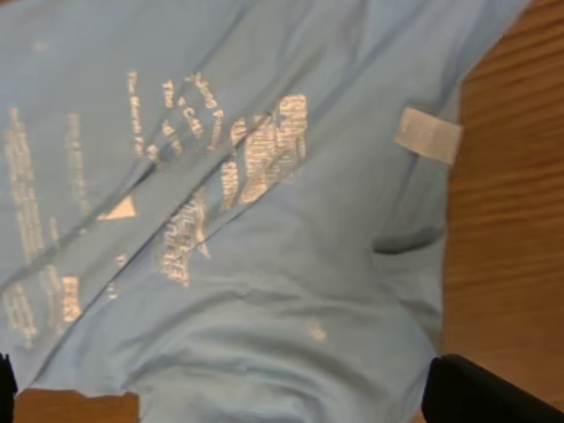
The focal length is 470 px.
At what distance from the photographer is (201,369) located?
16.04 inches

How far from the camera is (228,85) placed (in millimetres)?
368

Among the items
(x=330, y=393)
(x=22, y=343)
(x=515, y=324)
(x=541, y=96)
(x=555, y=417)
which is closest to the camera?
(x=555, y=417)

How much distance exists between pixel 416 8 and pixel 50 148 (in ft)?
1.041

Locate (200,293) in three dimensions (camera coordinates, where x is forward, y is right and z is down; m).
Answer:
(0.398, -0.070, 0.070)

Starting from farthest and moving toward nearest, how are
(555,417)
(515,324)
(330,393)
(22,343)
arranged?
(22,343)
(330,393)
(515,324)
(555,417)

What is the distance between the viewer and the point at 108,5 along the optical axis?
37.3cm

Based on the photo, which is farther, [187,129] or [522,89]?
[187,129]

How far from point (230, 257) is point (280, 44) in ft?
0.563

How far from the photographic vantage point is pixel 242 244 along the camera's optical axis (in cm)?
38.6

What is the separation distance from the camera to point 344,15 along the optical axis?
347mm

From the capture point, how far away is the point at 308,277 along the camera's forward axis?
0.382 m

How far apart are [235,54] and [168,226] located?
15.1 cm

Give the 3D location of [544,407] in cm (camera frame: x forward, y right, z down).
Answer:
(7.4, 3.8, 2.9)

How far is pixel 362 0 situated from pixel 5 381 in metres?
0.335

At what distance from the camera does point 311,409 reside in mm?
395

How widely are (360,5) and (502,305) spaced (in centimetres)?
23.8

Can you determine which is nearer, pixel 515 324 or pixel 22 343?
pixel 515 324

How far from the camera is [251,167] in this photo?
0.375 m

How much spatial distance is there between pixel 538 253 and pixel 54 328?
0.409m

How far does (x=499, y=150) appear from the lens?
0.347m

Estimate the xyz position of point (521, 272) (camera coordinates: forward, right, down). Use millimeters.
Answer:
(356, 166, 42)

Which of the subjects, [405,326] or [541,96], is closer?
[541,96]
